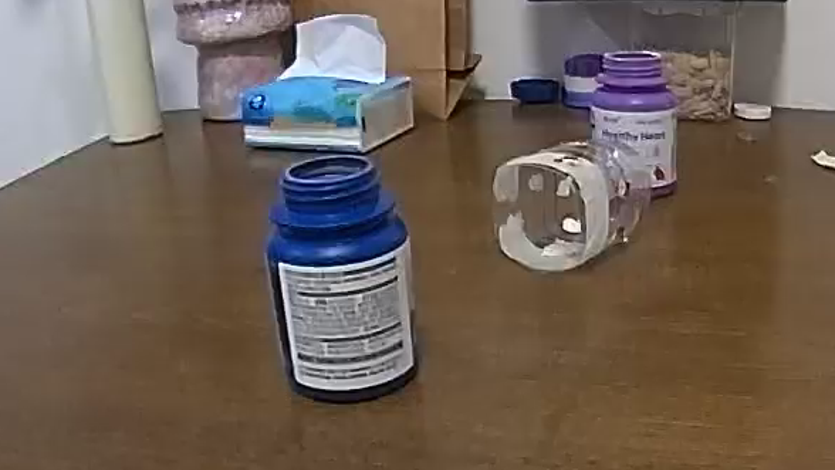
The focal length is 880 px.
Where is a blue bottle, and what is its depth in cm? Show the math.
Location: (342, 281)
Endpoints: (269, 284), (410, 275)
Apparent size = sqrt((410 - 269)^2 + (284 - 275)^2) = 141 px
Physical size: about 6.0 cm
Distance from the camera = focal length * physical size / apparent size = 880 * 6.0 / 141 = 37.4 cm
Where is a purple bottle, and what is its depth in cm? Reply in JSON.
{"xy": [634, 125], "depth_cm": 55.7}
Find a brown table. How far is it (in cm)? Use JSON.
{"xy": [645, 459], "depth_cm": 31.7}
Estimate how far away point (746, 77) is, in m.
0.82
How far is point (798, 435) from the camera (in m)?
0.31
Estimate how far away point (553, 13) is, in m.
0.87
